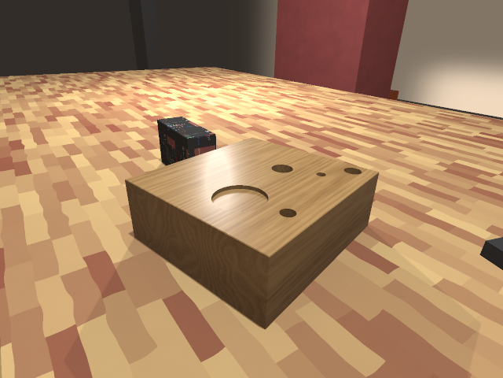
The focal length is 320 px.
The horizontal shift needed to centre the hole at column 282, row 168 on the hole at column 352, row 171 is 6.4 centimeters.
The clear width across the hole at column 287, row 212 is 1.2 centimeters.
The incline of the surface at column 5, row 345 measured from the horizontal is 0°.
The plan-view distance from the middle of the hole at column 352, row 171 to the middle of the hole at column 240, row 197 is 11.5 centimeters.
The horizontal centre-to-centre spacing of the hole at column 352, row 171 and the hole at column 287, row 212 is 10.2 centimeters.
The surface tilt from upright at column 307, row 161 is 90°.
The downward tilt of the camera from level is 26°.
